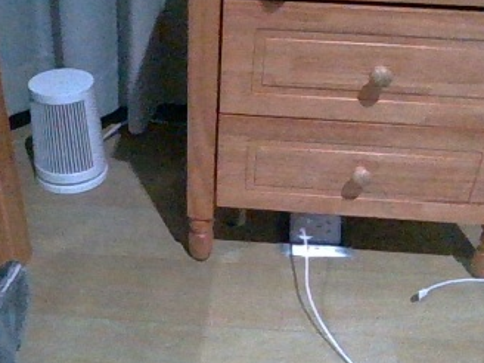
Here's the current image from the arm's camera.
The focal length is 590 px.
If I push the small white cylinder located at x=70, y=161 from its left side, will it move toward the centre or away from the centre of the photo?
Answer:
toward the centre
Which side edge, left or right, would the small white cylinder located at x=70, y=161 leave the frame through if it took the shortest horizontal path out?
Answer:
left
